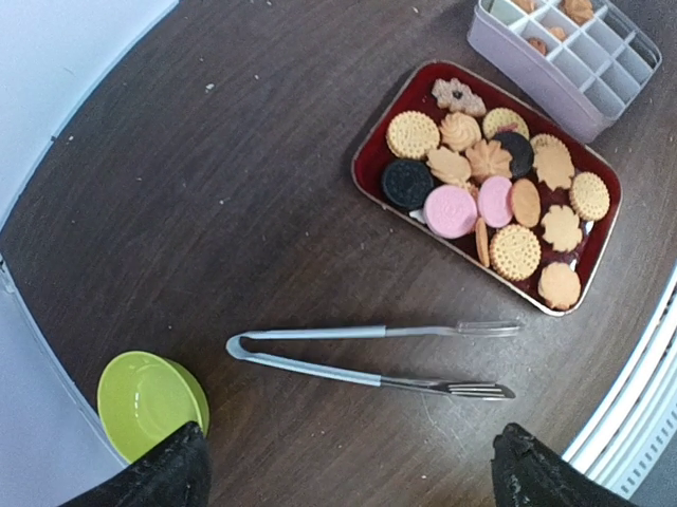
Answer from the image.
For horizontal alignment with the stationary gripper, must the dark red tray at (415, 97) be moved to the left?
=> yes
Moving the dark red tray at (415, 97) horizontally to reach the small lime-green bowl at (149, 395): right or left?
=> left
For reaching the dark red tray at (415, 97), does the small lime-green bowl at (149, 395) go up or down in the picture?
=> up
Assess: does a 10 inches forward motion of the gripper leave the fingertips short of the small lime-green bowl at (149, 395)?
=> no
